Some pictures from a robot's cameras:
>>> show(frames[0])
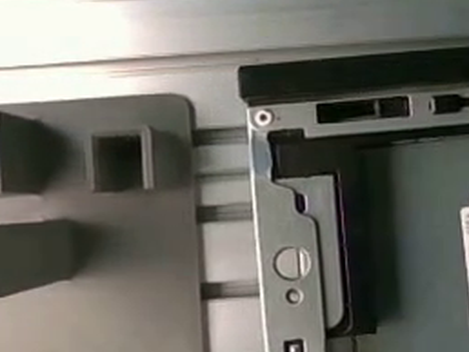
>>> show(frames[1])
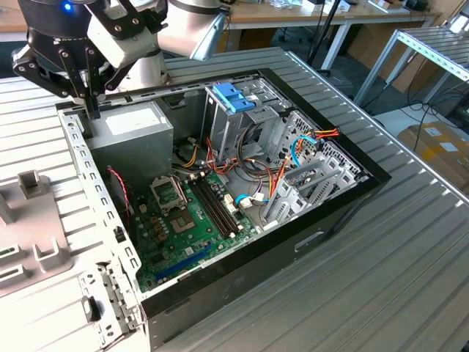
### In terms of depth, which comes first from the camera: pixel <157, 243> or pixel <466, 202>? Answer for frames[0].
pixel <466, 202>

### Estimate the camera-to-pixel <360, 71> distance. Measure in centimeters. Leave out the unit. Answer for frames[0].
20.4

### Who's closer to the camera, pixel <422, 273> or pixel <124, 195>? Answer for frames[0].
pixel <422, 273>

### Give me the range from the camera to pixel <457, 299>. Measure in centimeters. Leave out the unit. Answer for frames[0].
20.7

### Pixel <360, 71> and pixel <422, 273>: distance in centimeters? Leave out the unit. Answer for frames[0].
6.3

